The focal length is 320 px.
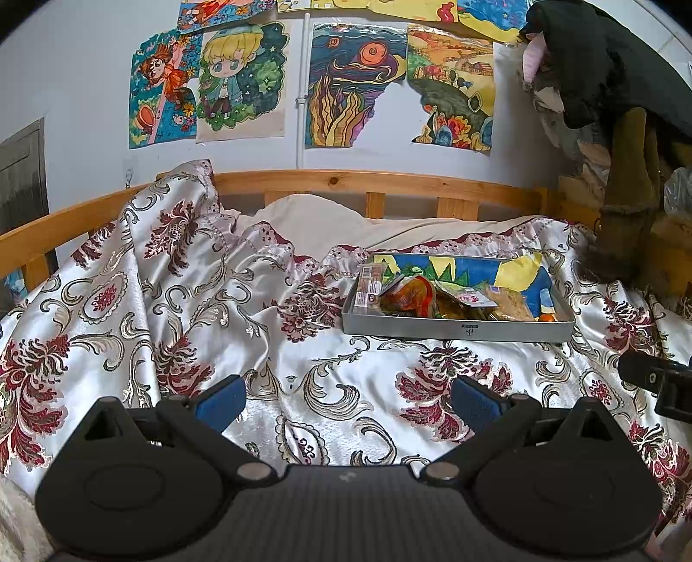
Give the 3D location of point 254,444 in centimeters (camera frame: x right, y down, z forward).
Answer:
(-8.3, 12.6, 25.4)

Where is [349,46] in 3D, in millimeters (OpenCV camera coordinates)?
(0, -678, 655)

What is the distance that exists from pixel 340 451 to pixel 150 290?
32.6 cm

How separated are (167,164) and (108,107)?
0.339 m

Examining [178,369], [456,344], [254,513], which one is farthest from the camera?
[456,344]

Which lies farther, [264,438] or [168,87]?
[168,87]

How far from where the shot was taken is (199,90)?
680mm

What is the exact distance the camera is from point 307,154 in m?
0.786

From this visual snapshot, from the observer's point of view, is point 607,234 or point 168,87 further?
point 168,87

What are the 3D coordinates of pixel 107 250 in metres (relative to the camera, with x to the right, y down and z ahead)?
(-0.377, -0.078, 0.390)

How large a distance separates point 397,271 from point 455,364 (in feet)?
1.001

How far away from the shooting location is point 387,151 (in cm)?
79.0

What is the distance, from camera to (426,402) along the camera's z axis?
331 mm

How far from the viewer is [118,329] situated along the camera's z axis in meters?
0.277

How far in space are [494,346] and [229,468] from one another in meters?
0.414

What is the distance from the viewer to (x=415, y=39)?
2.118 ft

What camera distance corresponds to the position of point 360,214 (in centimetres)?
80.0

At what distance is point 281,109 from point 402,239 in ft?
1.563

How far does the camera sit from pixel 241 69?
0.667m

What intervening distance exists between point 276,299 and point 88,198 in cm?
87.1

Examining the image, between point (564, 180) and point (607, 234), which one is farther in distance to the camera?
point (564, 180)

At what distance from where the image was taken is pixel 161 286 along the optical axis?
0.439 meters

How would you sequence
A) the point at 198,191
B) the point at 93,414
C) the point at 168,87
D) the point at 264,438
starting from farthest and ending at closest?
the point at 168,87 > the point at 198,191 > the point at 264,438 > the point at 93,414
